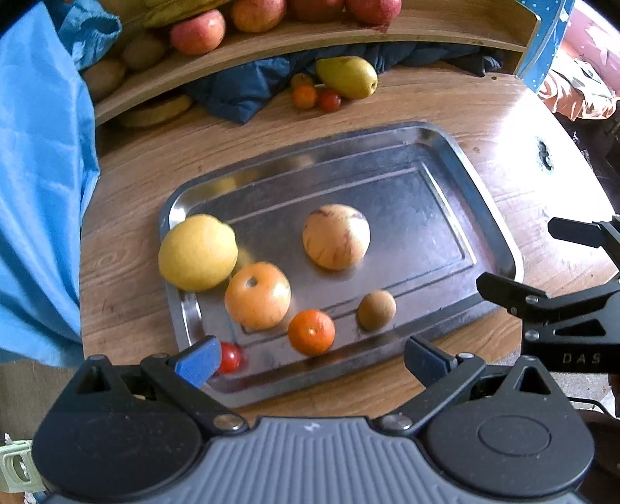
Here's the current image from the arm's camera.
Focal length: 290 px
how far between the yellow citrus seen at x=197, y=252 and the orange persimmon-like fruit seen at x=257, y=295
53 mm
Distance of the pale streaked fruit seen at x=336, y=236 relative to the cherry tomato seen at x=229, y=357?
118 mm
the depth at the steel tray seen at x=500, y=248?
226 mm
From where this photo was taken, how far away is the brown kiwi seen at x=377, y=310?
202 mm
